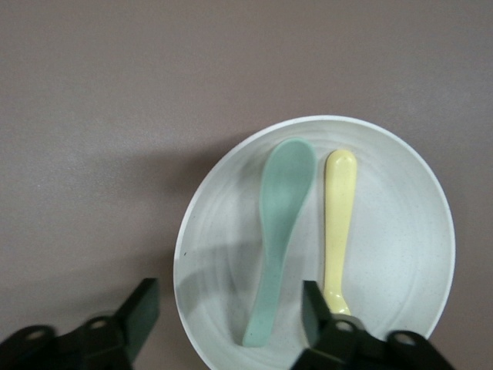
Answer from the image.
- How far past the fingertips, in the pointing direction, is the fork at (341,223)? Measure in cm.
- 5.7 centimeters.
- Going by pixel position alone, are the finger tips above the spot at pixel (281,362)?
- Yes.
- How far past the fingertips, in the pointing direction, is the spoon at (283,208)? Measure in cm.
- 4.5 centimeters.
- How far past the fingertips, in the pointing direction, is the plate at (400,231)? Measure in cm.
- 7.0 centimeters.
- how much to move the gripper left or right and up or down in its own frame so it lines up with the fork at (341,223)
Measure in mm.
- Right by 78 millimeters / up by 31 millimeters.
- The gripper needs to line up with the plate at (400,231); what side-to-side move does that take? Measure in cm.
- Right by 12.9 centimeters.
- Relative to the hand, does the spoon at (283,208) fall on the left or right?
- Right.
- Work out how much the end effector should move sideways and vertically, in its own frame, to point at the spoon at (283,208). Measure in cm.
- Right by 3.4 centimeters / up by 4.5 centimeters.
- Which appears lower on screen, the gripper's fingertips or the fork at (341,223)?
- The gripper's fingertips.
